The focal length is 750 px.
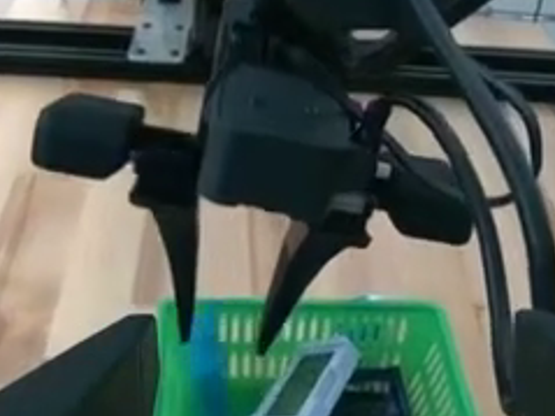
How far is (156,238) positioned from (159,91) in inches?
7.74

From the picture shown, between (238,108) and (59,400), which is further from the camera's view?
(238,108)

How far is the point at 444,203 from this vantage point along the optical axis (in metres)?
0.314

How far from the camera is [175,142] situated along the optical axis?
0.321 meters

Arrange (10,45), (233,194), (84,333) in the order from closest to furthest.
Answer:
(233,194) → (84,333) → (10,45)

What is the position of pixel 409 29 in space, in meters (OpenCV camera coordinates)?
(0.041, -0.055, 0.232)

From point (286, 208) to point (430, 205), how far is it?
8.0 cm

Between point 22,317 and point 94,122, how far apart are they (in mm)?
195

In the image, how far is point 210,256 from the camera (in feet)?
1.653

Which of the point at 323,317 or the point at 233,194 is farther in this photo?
the point at 323,317

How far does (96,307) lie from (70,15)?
1.306ft

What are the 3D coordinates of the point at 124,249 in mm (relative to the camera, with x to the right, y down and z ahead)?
(-103, 28, 503)

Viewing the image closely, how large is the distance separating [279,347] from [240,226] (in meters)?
0.140

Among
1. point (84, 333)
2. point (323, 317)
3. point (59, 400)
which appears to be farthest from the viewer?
point (84, 333)

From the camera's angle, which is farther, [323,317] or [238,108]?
[323,317]

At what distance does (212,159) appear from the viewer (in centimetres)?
25.5

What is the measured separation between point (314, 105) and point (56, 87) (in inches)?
17.57

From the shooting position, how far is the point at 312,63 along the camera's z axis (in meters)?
0.290

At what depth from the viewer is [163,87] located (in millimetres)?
673

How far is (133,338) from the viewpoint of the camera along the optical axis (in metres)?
0.095

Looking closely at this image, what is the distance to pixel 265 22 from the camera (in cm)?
29.0

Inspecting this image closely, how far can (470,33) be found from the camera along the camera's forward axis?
781 mm

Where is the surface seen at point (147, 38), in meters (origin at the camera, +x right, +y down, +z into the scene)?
(-0.121, -0.157, 0.694)
